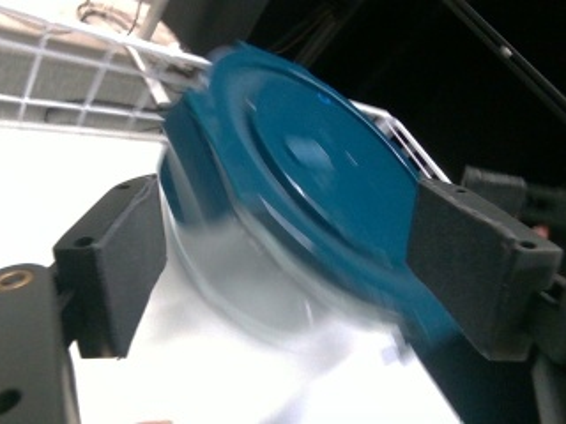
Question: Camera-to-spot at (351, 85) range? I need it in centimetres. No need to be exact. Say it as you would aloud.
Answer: one hundred forty-one centimetres

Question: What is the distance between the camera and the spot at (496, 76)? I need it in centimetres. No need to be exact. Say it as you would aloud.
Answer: one hundred fourteen centimetres

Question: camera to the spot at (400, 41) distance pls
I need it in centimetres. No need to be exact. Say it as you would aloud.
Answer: one hundred twenty-nine centimetres

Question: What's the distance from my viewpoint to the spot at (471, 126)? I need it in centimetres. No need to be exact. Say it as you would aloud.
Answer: one hundred twenty centimetres

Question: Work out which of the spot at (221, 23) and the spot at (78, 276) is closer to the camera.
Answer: the spot at (78, 276)

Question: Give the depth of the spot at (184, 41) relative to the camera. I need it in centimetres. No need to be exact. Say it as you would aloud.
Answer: one hundred ninety-seven centimetres

